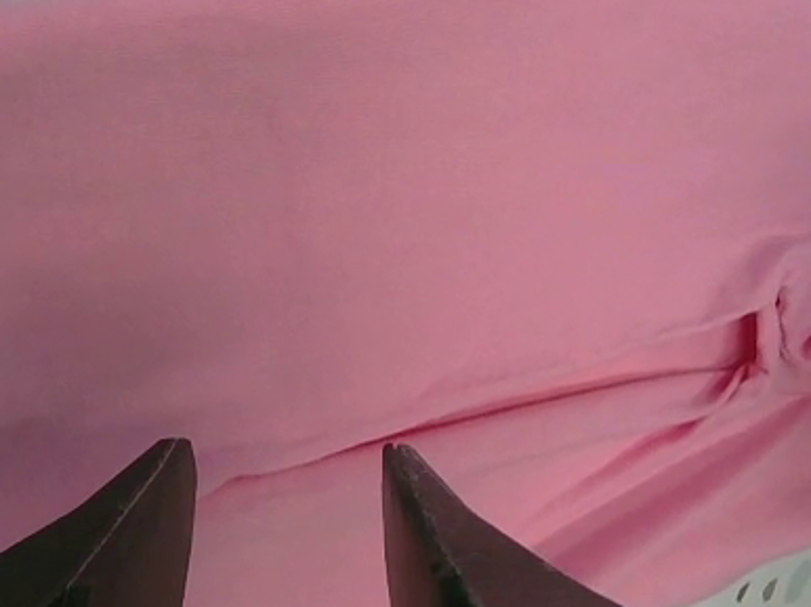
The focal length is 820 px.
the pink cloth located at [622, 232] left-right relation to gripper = right
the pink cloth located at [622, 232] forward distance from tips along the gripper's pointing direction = 0.102 meters
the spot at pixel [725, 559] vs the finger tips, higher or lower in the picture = lower
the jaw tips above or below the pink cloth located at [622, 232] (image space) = below
